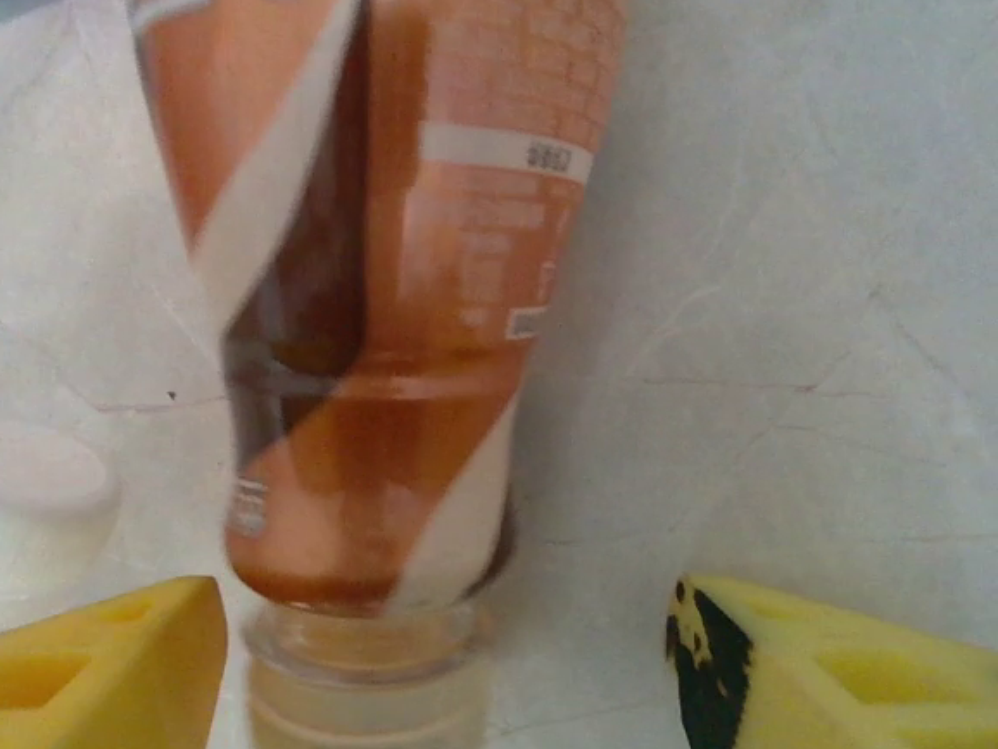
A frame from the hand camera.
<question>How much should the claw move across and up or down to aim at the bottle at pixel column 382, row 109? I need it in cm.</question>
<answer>1 centimeter to the left and 6 centimeters up.</answer>
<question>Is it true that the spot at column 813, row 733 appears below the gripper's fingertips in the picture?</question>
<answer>Yes.</answer>
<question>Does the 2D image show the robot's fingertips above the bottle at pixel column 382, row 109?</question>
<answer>No.</answer>
